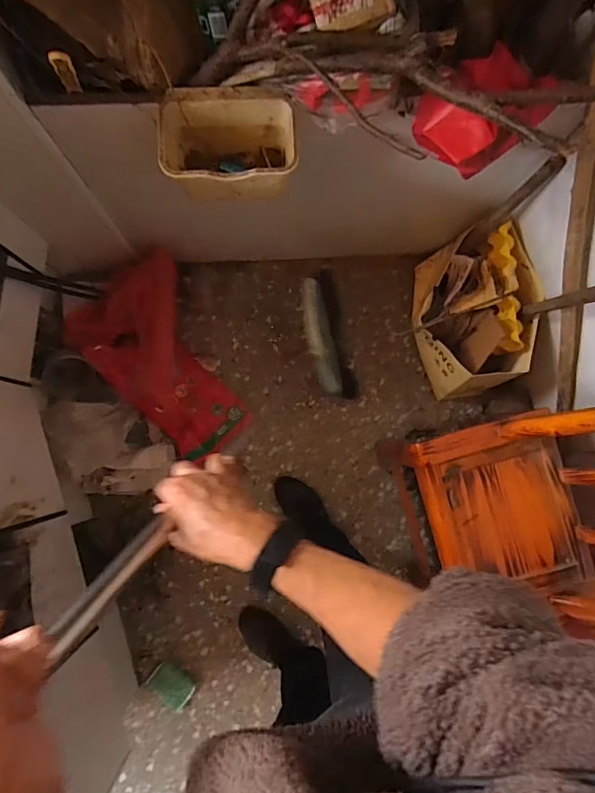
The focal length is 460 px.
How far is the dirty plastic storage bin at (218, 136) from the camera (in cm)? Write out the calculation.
Edges: (157, 143), (296, 144)
Actual size ≈ 22.4 cm
Size in the image = √((296 - 157)² + (144 - 143)²) = 139 px
Distance from the camera = focal length × actual size / size in the image = 460 × 22.4 / 139 = 74.1 cm
